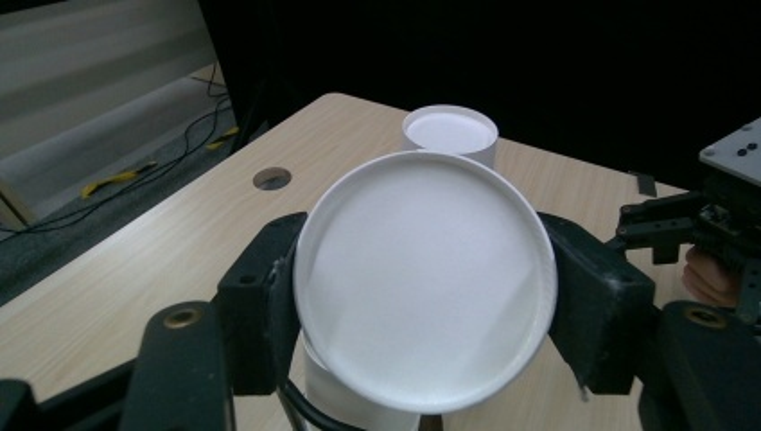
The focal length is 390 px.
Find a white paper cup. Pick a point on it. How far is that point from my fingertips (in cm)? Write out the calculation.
Where the fingertips would meet: pixel (414, 241), depth: about 11.4 cm
White paper cup: pixel (451, 130), depth: about 21.9 cm
Ahead = object depth - fingertip depth = 21.9 - 11.4 = 10.5 cm
Right of the fingertips: about 3.0 cm
Down from the fingertips: about -5.6 cm
Distance = sqrt(ahead^2 + right^2 + down^2) = sqrt(10.5^2 + 3.0^2 + (-5.6)^2) = 12.3 cm
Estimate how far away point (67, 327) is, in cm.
33.9
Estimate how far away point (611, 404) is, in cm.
30.2
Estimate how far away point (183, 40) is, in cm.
154.0
